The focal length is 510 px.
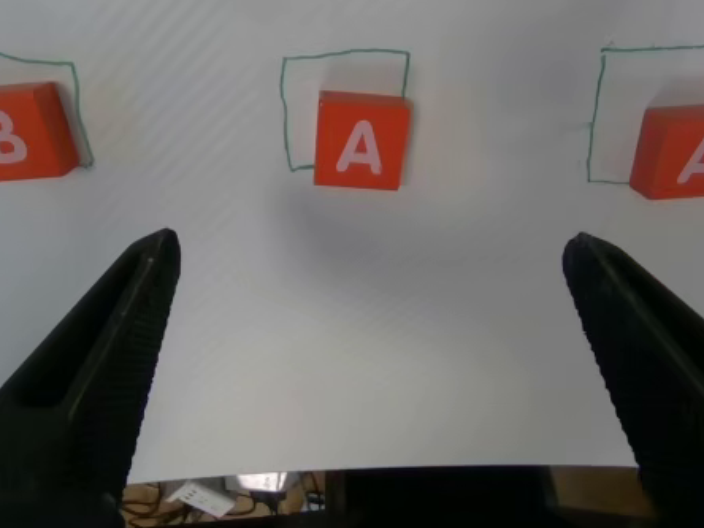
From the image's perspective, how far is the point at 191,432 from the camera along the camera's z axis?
0.25m

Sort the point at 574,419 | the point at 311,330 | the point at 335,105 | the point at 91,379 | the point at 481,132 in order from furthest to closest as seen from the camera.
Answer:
the point at 574,419 → the point at 311,330 → the point at 481,132 → the point at 335,105 → the point at 91,379

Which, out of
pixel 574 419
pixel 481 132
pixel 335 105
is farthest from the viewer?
pixel 574 419

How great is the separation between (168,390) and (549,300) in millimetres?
174

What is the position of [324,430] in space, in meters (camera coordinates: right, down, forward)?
(-0.014, 0.081, 0.250)

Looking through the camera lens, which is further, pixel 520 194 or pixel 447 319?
pixel 447 319

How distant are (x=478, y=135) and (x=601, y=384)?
0.14m

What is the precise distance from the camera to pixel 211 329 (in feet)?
0.71

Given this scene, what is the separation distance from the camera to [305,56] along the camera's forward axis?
0.17 meters

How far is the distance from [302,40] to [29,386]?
0.13m

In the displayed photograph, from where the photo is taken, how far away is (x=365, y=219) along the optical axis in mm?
197

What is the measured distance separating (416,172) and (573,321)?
100 millimetres

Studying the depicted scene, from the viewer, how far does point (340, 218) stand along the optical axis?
0.644 feet

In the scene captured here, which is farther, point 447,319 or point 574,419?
point 574,419

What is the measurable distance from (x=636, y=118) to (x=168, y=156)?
0.544 ft

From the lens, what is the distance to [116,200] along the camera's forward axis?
18.8cm

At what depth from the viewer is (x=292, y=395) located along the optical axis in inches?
9.38

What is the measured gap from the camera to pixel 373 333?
0.22 m

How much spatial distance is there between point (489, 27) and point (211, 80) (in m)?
0.09

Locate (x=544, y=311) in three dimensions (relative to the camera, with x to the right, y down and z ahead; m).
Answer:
(0.082, 0.020, 0.222)

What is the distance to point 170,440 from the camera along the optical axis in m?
0.25

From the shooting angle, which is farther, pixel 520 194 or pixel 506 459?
pixel 506 459

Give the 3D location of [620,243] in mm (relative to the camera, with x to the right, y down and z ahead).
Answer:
(107, -8, 208)
